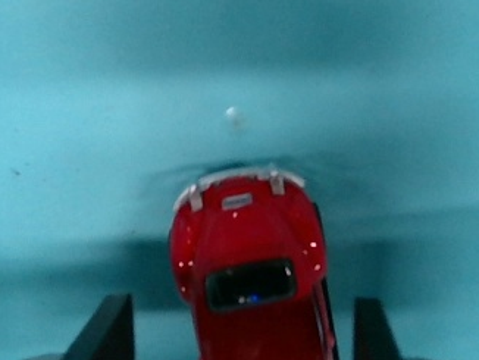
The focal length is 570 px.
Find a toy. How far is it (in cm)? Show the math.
Pixel: (246, 235)
Opposite edges: (195, 329), (329, 309)
Apparent size = √((329 − 195)² + (329 − 309)²) = 135 px
Physical size ≈ 3.7 cm
Depth = focal length × physical size / apparent size = 570 × 3.7 / 135 = 15.6 cm
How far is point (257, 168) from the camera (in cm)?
18.3
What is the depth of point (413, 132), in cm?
18.6
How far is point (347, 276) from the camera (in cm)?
20.1
